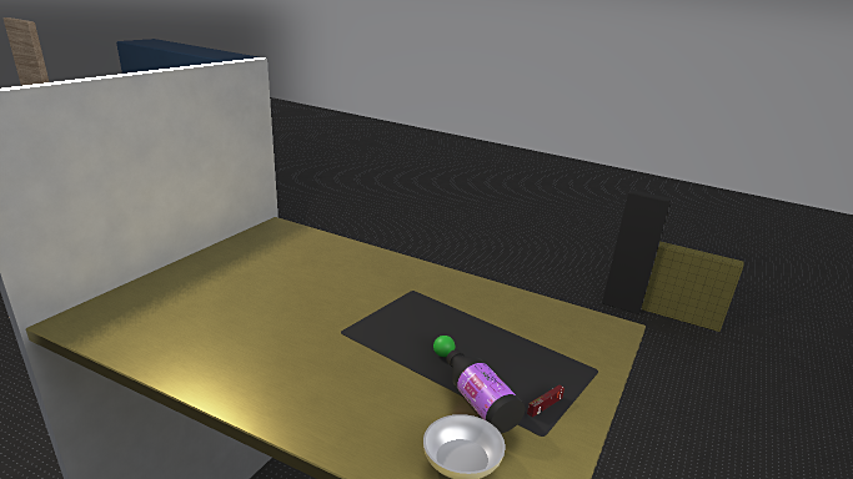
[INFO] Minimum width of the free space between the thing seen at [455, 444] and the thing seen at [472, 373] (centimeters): 0.7cm
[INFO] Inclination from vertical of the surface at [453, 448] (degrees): 90 deg
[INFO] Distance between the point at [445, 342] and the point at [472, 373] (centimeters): 12.8cm
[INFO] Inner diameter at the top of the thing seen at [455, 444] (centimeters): 11.1cm
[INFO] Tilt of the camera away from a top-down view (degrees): 66 deg
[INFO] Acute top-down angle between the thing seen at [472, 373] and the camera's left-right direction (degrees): 63 deg
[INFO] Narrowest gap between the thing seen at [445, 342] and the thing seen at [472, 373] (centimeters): 2.9cm
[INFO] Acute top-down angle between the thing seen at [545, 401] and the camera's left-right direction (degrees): 40 deg
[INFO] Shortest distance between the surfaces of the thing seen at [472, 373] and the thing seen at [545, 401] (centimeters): 2.6cm
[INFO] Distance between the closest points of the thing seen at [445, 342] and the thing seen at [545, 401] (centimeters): 18.5cm
